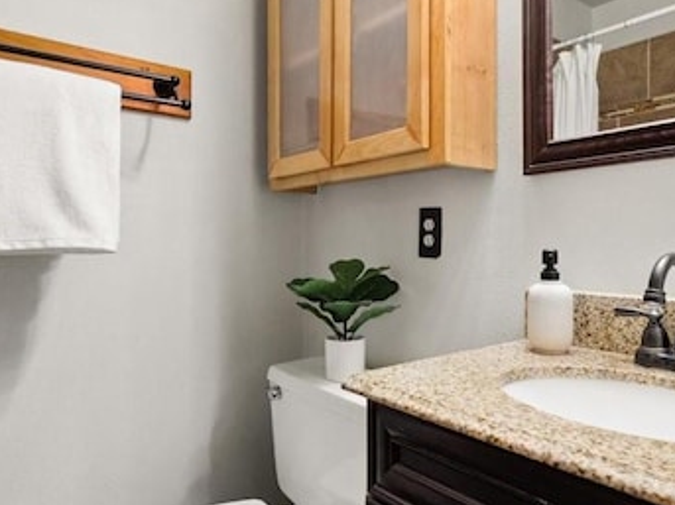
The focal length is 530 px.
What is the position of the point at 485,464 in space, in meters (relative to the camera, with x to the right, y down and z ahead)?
(0.18, 0.26, 0.64)

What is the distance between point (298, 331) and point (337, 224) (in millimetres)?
407

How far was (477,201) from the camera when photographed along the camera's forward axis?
1.26m

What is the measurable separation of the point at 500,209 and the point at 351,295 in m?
0.43

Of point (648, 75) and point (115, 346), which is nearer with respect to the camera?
point (648, 75)

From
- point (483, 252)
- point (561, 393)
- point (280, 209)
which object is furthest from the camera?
point (280, 209)

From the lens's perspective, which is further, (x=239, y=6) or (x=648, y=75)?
(x=239, y=6)

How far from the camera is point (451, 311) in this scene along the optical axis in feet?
4.34

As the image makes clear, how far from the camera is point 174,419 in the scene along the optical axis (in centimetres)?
159

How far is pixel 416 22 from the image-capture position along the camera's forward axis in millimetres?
1134

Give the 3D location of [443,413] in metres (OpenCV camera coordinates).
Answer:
(0.14, 0.21, 0.67)

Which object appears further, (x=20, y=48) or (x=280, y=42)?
(x=280, y=42)

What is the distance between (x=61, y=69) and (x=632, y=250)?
144cm

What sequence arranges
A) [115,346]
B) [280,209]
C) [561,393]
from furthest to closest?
[280,209] → [115,346] → [561,393]

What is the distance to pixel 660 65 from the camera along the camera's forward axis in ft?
3.11

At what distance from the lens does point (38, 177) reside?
123 centimetres

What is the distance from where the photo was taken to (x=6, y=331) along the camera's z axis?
1.36 metres

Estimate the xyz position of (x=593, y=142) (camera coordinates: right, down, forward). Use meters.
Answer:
(0.52, -0.22, 1.02)

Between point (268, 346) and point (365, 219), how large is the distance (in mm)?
545

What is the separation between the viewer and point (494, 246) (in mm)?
1220

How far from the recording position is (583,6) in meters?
1.07

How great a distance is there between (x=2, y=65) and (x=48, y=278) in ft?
1.71

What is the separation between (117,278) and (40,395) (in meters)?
0.34
